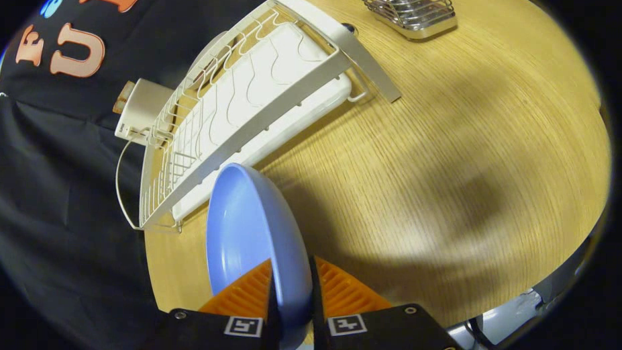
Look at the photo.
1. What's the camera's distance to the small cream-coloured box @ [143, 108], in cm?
About 40.4 centimetres.
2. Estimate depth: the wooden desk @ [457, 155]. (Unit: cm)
About 12.9 centimetres.
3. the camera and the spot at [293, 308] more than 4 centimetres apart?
Yes.
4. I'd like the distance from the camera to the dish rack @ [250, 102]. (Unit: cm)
About 28.9 centimetres.
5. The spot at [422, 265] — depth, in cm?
About 12.3 centimetres.
